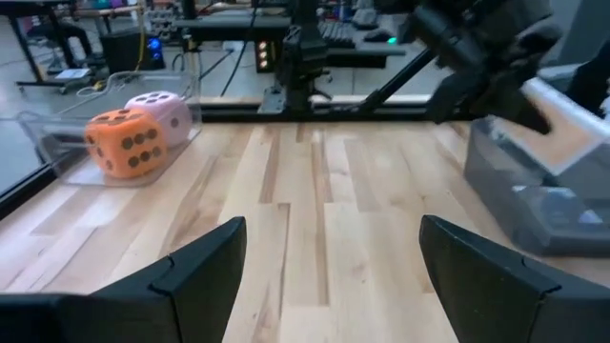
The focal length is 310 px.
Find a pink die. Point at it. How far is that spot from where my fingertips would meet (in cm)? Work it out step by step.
Where the fingertips would meet: pixel (336, 228), depth ≈ 11.0 cm
Pink die: pixel (159, 103), depth ≈ 50.3 cm
Forward = object depth − fingertip depth = 50.3 − 11.0 = 39.3 cm
Right of the fingertips ≈ -25.3 cm
Down from the fingertips ≈ -13.5 cm
Straight-line distance = √(forward² + right² + down²) = √(39.3² + (-25.3)² + (-13.5)²) = 48.7 cm
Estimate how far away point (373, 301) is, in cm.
27.9
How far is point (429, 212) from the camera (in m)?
0.39
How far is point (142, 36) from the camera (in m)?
3.96
